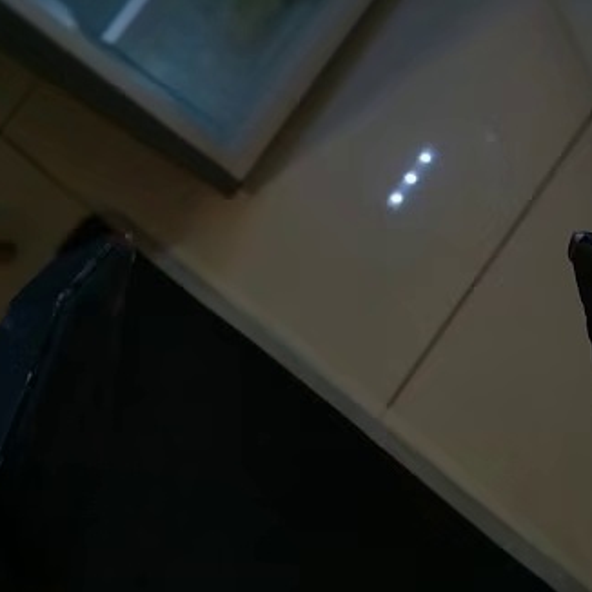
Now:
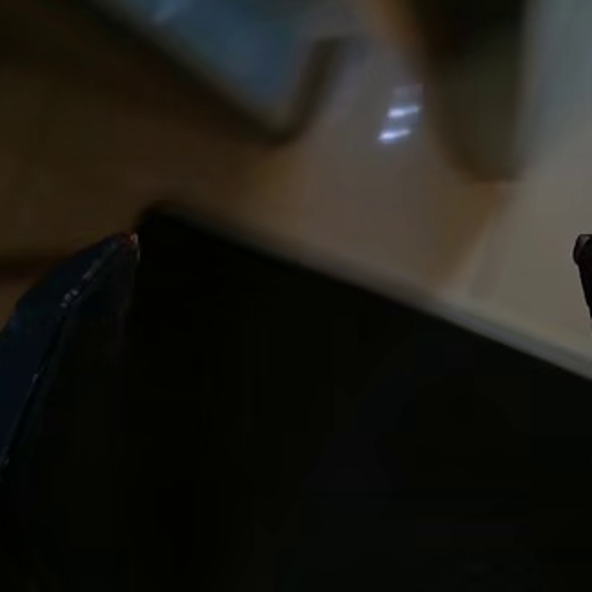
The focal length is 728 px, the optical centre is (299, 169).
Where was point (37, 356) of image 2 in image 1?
on the gripper
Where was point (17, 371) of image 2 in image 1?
on the gripper
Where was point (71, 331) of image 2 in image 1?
on the gripper
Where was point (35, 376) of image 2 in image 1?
on the gripper
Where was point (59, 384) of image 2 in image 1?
on the gripper
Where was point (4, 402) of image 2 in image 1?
on the gripper
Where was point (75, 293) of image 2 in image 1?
on the gripper
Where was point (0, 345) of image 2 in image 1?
on the gripper
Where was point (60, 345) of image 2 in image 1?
on the gripper
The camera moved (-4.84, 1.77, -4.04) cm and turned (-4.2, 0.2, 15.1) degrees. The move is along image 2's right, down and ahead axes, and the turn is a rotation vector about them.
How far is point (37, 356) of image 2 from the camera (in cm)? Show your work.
In image 1: it moves with the camera, so can't triangulate
Estimated depth: about 7.5 cm
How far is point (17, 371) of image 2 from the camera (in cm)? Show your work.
In image 1: it moves with the camera, so can't triangulate
Estimated depth: about 7.4 cm
